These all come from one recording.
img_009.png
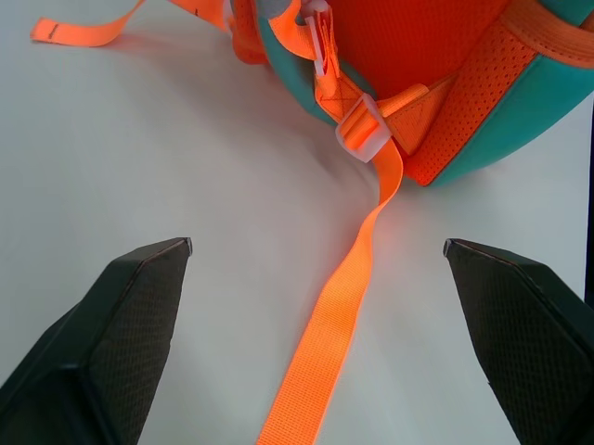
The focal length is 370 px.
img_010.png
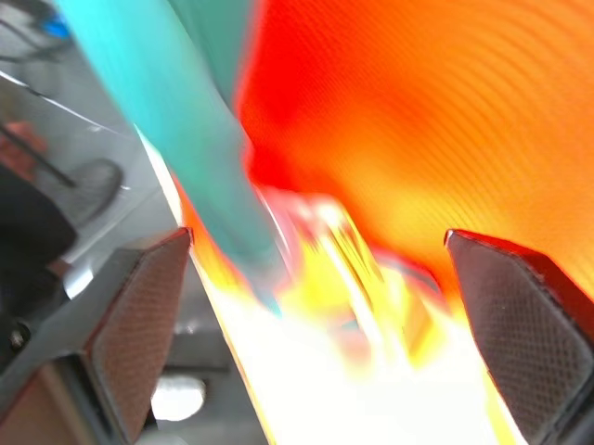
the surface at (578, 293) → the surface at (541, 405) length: 0.022m
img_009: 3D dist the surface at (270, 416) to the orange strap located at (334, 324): 0.046m
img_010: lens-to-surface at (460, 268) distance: 0.099m
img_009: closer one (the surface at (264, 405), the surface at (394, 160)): The surface at (264, 405)
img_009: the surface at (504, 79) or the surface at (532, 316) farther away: The surface at (504, 79)
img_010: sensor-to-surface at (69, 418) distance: 0.058m
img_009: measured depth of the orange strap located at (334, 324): 0.164m
